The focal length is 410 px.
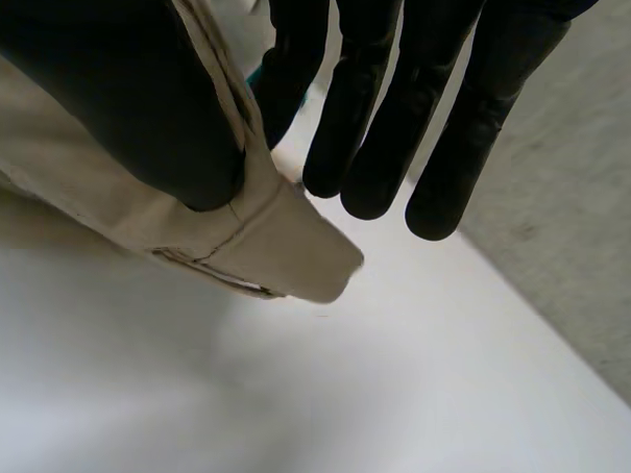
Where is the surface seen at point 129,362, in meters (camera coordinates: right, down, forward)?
(-0.105, 0.071, 0.230)

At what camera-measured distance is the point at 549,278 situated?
22.91 inches

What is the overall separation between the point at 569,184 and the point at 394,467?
1.523ft

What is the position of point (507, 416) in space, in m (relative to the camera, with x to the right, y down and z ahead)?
(0.173, 0.162, 0.374)

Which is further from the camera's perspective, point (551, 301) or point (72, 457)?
point (551, 301)

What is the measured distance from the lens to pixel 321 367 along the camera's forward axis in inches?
11.74

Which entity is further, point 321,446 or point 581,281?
point 581,281

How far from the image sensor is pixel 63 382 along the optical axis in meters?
0.205

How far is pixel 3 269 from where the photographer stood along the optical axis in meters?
0.229

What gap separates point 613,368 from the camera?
0.539m

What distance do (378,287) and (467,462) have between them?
165 mm

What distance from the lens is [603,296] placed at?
540 mm

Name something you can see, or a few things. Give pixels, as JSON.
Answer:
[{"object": "tan garment", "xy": [280, 243]}]

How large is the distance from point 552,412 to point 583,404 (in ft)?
0.261

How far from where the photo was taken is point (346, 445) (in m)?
0.262

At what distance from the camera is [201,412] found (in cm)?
23.0

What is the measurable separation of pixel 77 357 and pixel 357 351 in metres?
0.197

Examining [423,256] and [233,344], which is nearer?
[233,344]
